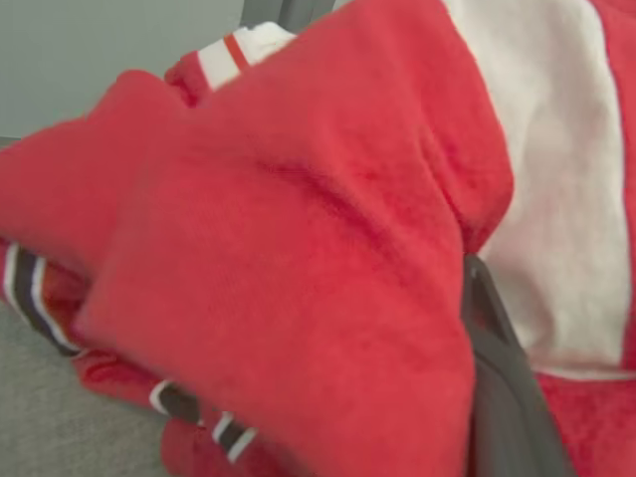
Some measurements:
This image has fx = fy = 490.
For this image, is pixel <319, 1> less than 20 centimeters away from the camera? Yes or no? No
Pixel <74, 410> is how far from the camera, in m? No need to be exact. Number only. 0.15
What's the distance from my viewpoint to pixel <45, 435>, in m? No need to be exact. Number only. 0.15
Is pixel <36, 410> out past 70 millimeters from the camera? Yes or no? Yes
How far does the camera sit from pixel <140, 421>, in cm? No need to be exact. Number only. 15
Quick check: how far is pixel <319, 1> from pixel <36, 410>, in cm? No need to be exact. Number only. 42
